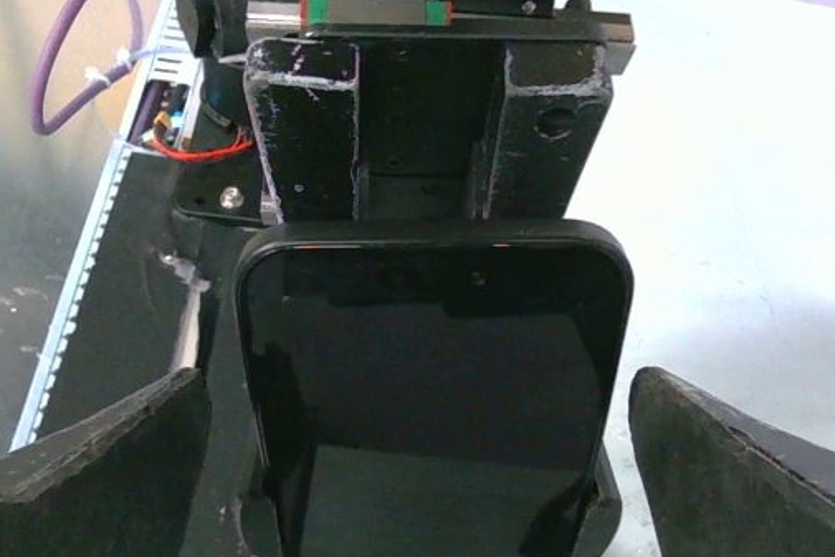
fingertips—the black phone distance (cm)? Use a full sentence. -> The distance from the fingertips to the black phone is 1.4 centimetres.
